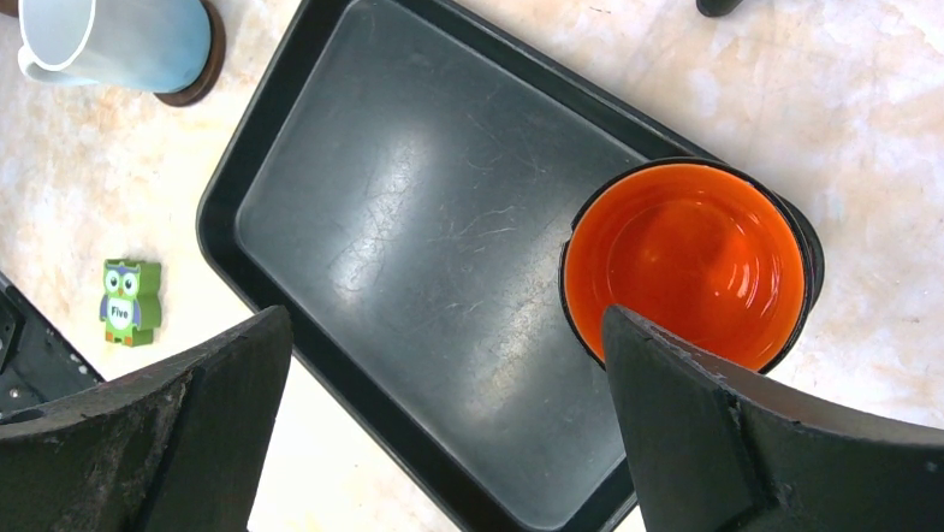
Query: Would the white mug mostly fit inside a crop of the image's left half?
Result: yes
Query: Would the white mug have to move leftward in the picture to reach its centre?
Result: no
